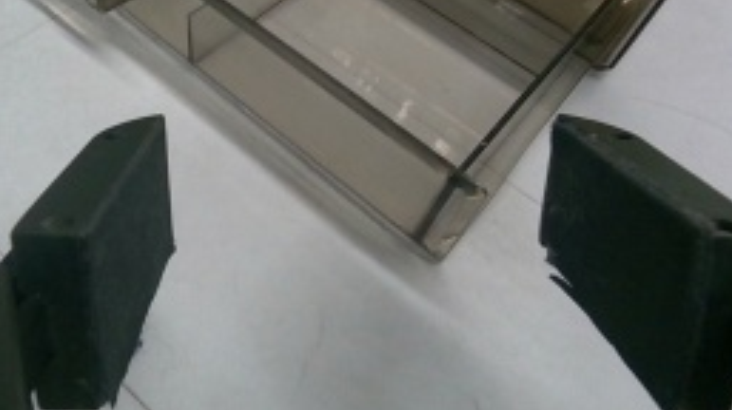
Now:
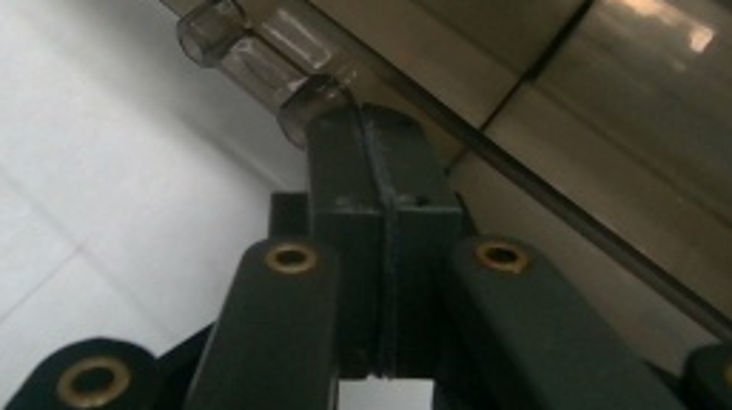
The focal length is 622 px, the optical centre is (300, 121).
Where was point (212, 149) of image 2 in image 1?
out of view
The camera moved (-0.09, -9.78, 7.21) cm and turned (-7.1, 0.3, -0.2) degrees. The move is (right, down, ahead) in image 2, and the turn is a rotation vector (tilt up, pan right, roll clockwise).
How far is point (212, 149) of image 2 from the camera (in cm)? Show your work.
In image 1: out of view, so can't triangulate
Depth by eye ≈ 12.3 cm
